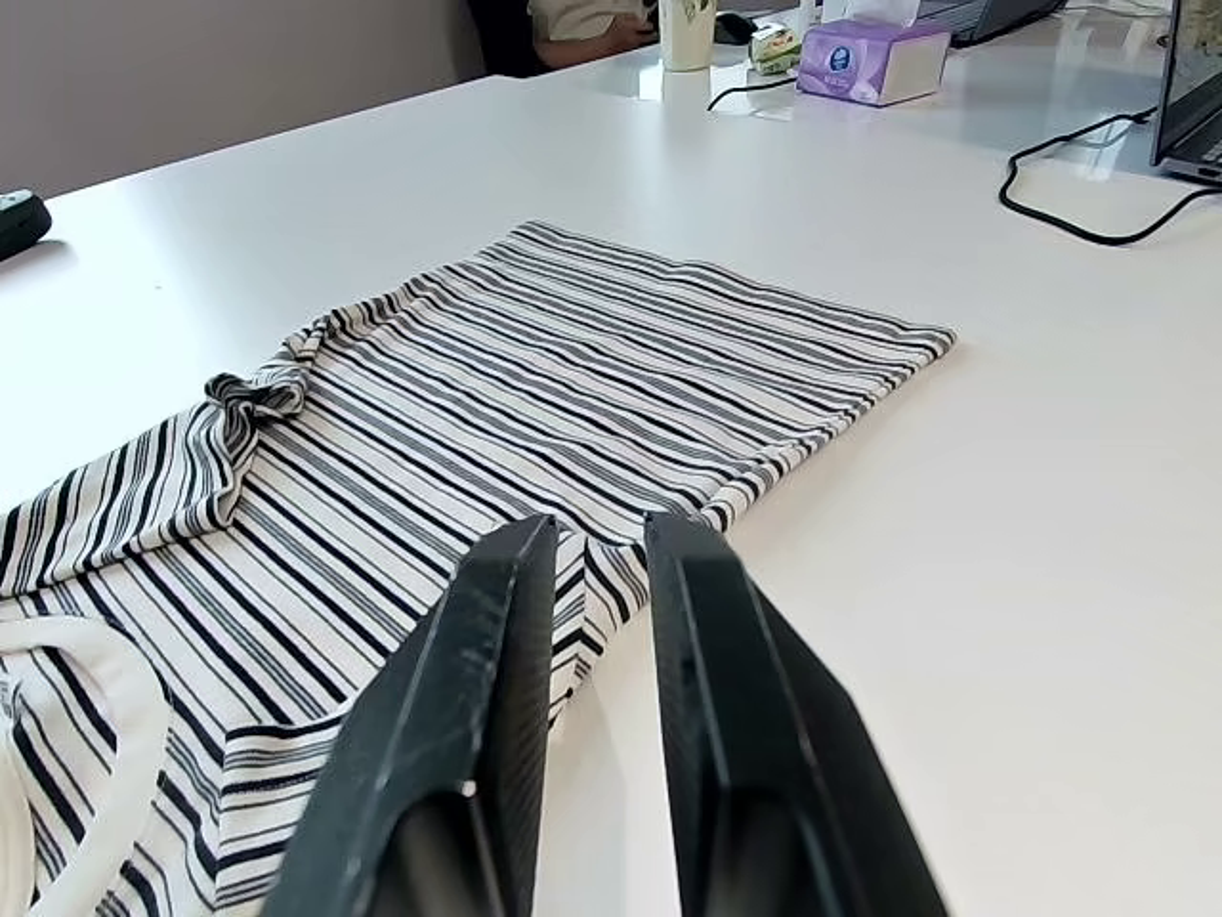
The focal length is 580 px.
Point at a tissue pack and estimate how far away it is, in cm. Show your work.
Location: (873, 58)
Edges: (800, 58), (944, 68)
Span in pixels = sqrt((944 - 800)^2 + (68 - 58)^2) = 144 px
Physical span ≈ 15.2 cm
Distance = focal length * physical span / span in pixels = 580 * 15.2 / 144 = 61.2 cm
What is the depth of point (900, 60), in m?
0.592
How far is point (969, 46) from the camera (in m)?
0.731
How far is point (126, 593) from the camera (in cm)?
23.2
